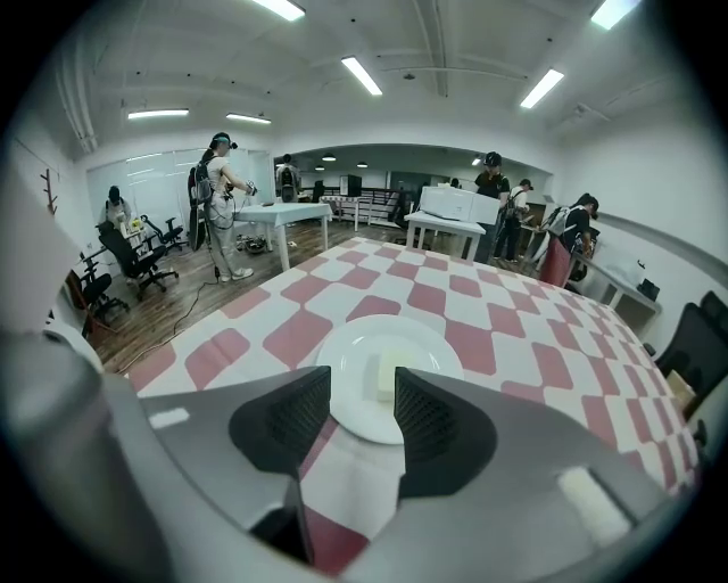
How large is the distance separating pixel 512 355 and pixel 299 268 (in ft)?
1.389

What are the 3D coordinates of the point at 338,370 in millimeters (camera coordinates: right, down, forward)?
(-26, 85, 164)

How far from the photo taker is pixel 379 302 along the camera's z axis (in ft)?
0.927

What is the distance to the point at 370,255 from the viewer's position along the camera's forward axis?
1.519 feet

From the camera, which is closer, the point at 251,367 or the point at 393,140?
the point at 251,367

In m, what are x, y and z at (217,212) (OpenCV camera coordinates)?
(-1.443, -0.738, 1.318)

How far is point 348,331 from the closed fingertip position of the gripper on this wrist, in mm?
103

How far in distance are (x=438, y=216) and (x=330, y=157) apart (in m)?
5.074

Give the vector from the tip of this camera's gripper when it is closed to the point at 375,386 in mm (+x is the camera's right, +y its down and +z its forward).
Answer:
(19, 43, 45)

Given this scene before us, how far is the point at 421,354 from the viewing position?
0.606 feet

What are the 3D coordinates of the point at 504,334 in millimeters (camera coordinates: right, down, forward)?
(217, 73, 217)

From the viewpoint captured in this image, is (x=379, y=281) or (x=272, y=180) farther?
(x=272, y=180)

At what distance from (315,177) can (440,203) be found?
17.991 ft

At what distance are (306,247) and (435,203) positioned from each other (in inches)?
85.93

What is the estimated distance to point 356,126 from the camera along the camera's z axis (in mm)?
3438

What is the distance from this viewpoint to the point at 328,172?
5.083 metres

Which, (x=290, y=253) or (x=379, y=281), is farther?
(x=290, y=253)

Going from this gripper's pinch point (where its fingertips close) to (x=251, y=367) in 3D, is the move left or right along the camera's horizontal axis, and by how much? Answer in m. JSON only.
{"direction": "left", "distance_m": 0.119}

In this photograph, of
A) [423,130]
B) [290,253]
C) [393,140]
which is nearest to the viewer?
[290,253]

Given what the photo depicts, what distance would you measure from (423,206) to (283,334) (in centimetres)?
170.8

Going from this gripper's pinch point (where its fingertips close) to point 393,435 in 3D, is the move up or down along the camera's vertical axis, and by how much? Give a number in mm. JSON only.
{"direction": "down", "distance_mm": 63}

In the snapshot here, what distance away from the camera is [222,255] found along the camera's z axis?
5.307 feet

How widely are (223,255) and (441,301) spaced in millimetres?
2174

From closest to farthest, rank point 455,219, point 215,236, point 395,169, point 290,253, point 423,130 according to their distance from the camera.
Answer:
point 455,219, point 215,236, point 290,253, point 423,130, point 395,169

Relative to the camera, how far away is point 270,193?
5.014 meters

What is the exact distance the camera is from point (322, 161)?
16.088 ft

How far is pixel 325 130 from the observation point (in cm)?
368.8
